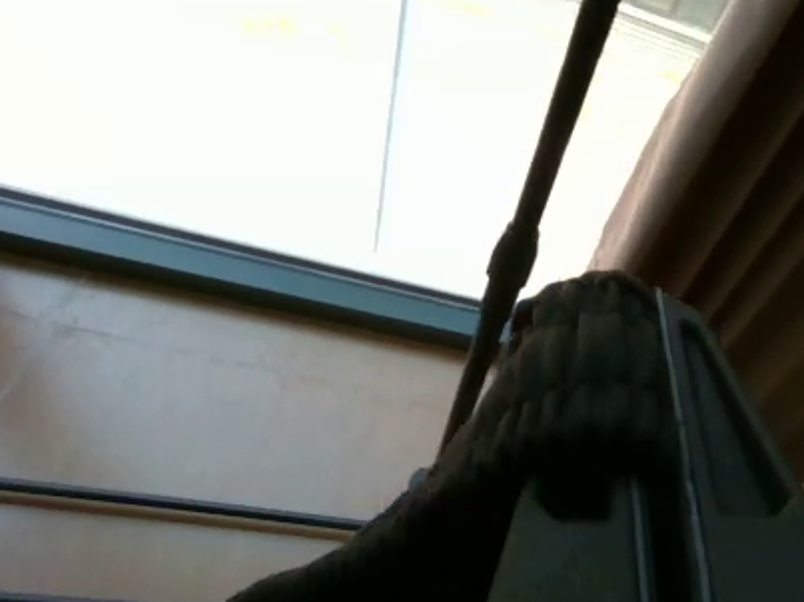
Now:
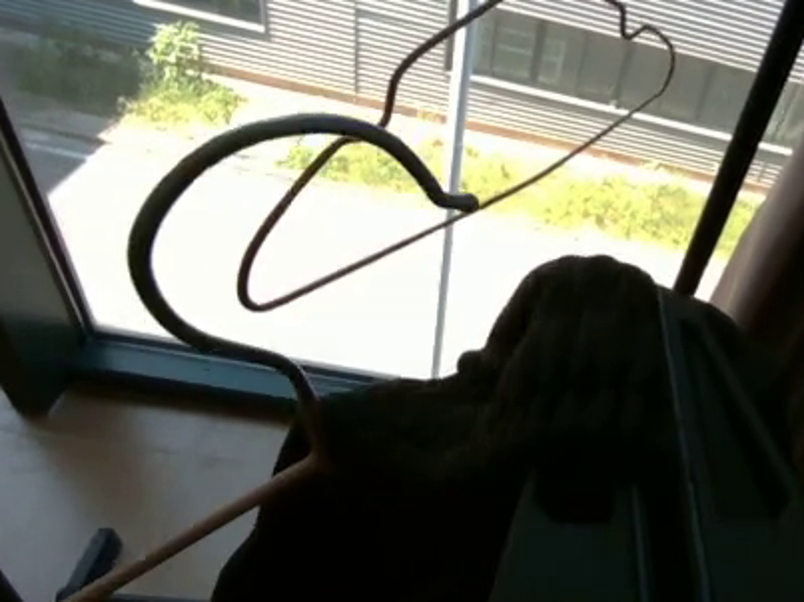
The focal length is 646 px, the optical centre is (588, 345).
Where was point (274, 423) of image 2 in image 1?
[149, 295]
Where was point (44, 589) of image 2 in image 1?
out of view
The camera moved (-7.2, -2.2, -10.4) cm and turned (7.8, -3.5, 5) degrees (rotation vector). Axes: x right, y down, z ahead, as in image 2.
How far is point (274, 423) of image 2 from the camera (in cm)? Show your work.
In image 1: (149, 295)
Lens distortion: small
Corrected for the turn = (149, 295) rotated by (-7.8, 3.5, -5) degrees = (205, 419)
Disparity in x = 205 - 274 = -69 px
Pixels from centre = 205 - 588 = -383 px
Depth = (focal length × move right - pixels from centre × move ahead) / disparity = (646 × (-7.2) - (-383) × (-10.4)) / (-69) = (-4651.2 - 3983.2) / (-69) = -8634.4 / (-69) = 125.1 cm
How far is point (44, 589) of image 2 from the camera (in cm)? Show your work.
In image 1: out of view, so can't triangulate
Estimated depth ≈ 97.0 cm
